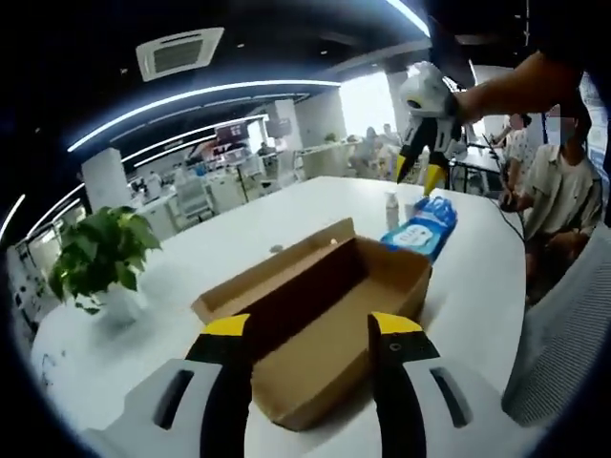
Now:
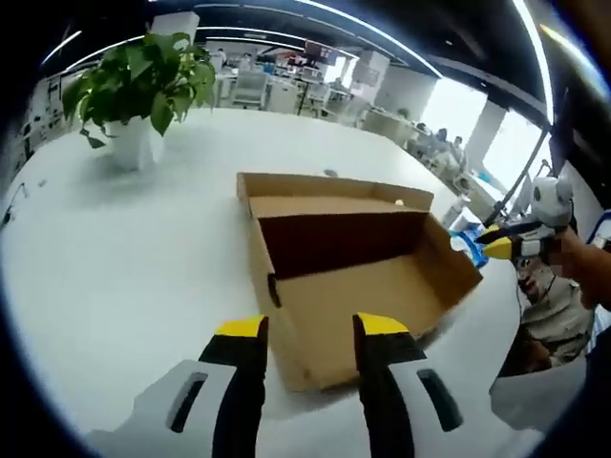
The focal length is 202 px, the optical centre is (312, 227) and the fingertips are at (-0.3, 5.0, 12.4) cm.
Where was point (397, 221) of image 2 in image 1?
[334, 260]
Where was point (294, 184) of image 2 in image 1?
[244, 280]
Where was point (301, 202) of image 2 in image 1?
[255, 291]
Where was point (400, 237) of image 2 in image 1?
[348, 268]
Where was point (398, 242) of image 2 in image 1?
[348, 273]
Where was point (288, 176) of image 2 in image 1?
[237, 277]
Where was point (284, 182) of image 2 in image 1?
[236, 284]
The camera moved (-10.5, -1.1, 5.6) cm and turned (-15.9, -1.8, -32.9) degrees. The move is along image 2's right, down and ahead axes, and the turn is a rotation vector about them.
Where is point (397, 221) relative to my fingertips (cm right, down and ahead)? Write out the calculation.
Same point in image 1: (334, 260)
Lens distortion: too large to triangulate
Depth by eye ≈ 29.0 cm
Right of the camera ≈ 13.0 cm
Down from the camera ≈ -0.9 cm
From the fingertips = (right, down, depth) - fingertips = (13.0, -0.9, 29.0) - (-0.3, 5.0, 12.4) = (13.3, -5.9, 16.6) cm
If I closed now, would that point be between the fingertips? no
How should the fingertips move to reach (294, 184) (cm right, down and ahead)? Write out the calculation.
Same point in image 1: (244, 280)
Lens distortion: too large to triangulate
Depth by eye ≈ 35.4 cm
Right of the camera = (x - centre x) · depth / focal length = (294 - 312) · 35.4 / 202 = -3.2 cm
Down from the camera = (y - centre y) · depth / focal length = (184 - 227) · 35.4 / 202 = -7.5 cm
From the fingertips = (right, down, depth) - fingertips = (-3.2, -7.5, 35.4) - (-0.3, 5.0, 12.4) = (-2.9, -12.5, 23.0) cm
If I closed now, would that point be between the fingertips? no
